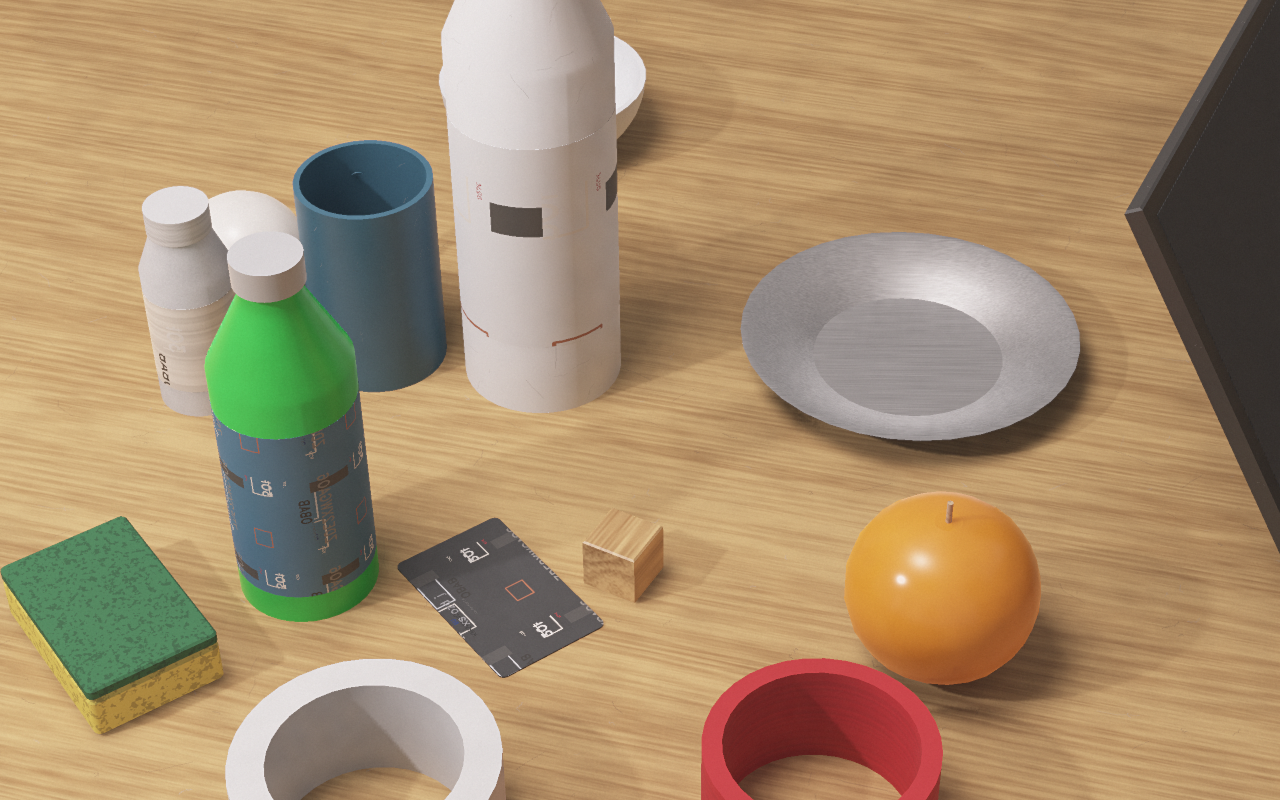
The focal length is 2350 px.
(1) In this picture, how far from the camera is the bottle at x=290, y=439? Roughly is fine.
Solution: approximately 95 cm
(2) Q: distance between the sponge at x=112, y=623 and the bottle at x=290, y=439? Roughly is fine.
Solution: approximately 11 cm
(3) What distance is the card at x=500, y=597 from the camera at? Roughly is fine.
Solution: approximately 102 cm
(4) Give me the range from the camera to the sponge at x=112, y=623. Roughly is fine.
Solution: approximately 98 cm
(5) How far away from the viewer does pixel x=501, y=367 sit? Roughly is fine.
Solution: approximately 111 cm
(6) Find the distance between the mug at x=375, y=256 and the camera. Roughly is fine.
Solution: approximately 108 cm
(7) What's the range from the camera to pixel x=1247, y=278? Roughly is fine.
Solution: approximately 99 cm
